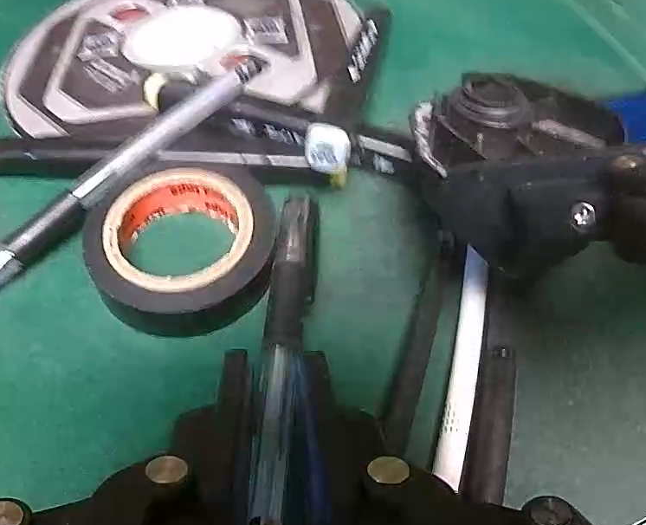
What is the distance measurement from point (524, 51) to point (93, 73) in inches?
9.16

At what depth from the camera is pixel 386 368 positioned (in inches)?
6.09

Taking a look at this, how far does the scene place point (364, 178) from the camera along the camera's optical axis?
0.20 m

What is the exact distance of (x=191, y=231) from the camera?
0.18m

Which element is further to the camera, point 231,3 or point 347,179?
point 231,3

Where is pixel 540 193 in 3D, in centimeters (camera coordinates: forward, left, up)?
(10.3, -4.5, 1.3)

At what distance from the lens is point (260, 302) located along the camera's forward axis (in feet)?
0.54

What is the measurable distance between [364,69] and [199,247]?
121mm

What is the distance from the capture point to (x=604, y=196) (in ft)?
0.30

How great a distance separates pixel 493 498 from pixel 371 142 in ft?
0.42

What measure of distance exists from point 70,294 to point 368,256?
0.330ft

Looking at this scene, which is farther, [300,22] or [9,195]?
[300,22]

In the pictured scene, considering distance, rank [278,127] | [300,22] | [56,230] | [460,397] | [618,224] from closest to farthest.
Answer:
[618,224]
[460,397]
[56,230]
[278,127]
[300,22]

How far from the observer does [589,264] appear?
0.595 ft

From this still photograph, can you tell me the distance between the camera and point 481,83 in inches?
5.78

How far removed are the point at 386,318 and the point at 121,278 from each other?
82 mm

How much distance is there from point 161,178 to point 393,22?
0.17 metres

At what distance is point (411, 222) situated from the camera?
0.19 m

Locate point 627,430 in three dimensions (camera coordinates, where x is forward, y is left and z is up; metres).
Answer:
(0.144, -0.098, -0.054)

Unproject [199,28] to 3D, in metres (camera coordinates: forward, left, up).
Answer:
(0.260, 0.065, 0.126)

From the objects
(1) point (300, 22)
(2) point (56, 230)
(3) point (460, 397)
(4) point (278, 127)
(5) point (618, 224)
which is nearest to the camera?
(5) point (618, 224)

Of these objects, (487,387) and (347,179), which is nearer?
(487,387)

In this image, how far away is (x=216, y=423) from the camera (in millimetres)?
95
